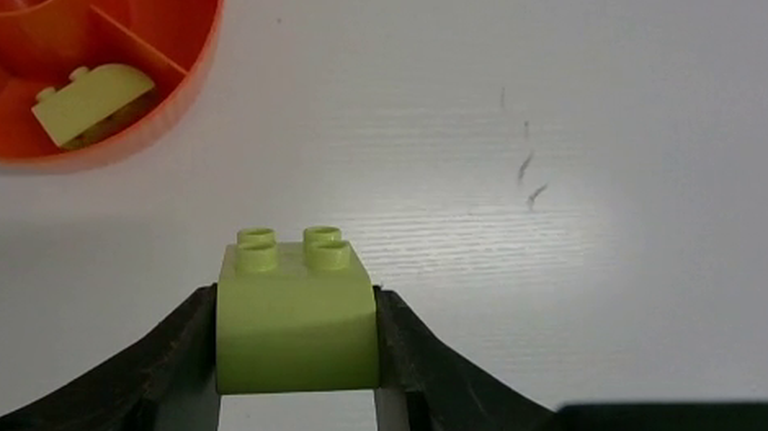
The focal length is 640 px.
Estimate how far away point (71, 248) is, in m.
0.315
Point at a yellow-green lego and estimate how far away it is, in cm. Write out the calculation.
Position in the image: (294, 299)
Edges: (216, 312), (374, 306)
Apparent span = √((374 - 216)² + (312 - 306)²) = 158 px
Real span ≈ 3.3 cm
Depth = focal length · real span / apparent span = 640 · 3.3 / 158 = 13.4 cm
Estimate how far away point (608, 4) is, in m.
0.375
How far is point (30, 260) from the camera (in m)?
0.312
